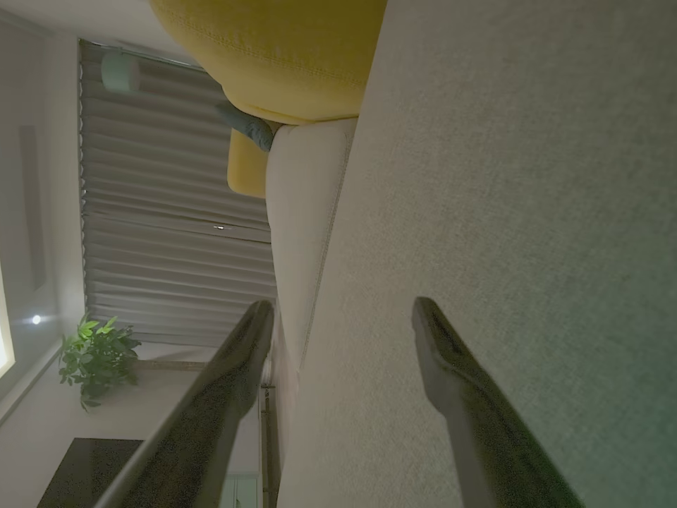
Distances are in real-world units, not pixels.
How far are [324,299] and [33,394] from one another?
398.4 cm

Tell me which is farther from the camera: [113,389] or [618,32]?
[113,389]

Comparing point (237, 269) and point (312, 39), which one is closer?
point (312, 39)

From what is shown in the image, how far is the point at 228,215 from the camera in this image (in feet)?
12.600

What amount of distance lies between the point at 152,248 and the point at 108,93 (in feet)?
4.988

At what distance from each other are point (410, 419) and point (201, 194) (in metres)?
3.900

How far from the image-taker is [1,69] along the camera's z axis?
8.483 feet

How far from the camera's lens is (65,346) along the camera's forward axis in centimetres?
317.5

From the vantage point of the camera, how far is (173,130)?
3.484 meters

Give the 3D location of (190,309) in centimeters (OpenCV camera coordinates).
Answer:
(-175.3, 65.9, 407.7)

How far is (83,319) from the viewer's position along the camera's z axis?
12.570 feet

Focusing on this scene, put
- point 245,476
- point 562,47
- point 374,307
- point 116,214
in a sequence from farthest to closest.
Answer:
point 116,214
point 245,476
point 374,307
point 562,47

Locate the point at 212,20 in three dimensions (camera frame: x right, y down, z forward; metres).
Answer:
(-0.164, -0.304, 0.469)

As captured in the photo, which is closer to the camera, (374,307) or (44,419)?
(374,307)

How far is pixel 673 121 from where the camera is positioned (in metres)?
0.096

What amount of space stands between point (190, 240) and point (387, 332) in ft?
13.068

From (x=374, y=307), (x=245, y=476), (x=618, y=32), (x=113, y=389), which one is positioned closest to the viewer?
(x=618, y=32)

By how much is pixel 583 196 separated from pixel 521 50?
0.077 m

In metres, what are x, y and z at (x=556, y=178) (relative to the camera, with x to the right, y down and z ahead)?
(0.080, -0.028, 0.129)

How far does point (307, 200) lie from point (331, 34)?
1.096 ft

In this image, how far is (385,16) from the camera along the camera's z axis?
0.360 metres

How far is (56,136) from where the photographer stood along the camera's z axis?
326.8 centimetres

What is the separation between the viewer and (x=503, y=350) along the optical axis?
0.453ft
